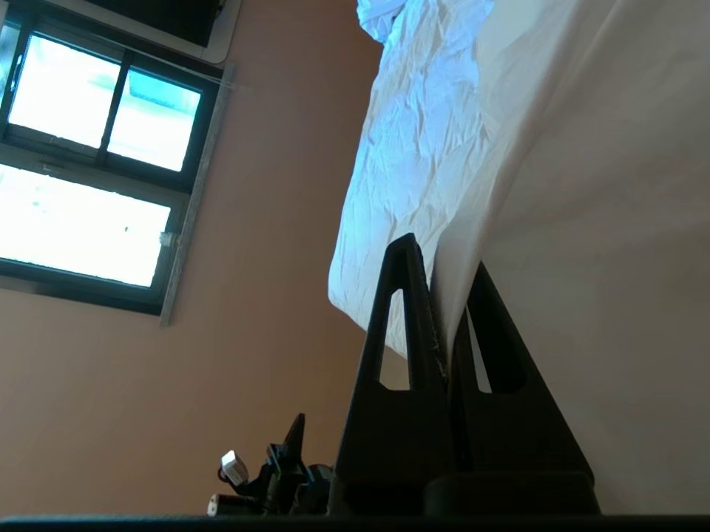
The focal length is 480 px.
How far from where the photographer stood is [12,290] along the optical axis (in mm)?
2065

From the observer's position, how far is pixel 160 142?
2.253 m

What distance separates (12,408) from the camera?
2079 mm

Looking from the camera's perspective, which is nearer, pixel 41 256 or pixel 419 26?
pixel 419 26

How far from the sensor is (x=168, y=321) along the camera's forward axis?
2.243 metres

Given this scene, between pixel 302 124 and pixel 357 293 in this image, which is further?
pixel 302 124

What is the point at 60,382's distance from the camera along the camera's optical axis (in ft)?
6.981

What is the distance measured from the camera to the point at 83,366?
2150 millimetres

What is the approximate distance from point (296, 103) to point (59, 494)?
2.059 metres

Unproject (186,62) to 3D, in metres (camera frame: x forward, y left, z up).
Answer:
(2.215, 0.762, 0.924)

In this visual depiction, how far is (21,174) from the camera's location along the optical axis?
82.53 inches

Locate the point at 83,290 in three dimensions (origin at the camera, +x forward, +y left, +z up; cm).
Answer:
(214.5, 116.9, -10.7)

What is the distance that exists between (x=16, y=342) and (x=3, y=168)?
0.725 metres

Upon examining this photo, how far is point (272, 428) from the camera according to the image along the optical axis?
94.13 inches

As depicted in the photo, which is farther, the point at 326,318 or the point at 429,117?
the point at 326,318

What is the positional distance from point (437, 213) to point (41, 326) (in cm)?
190.1

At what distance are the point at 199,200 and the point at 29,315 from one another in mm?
834
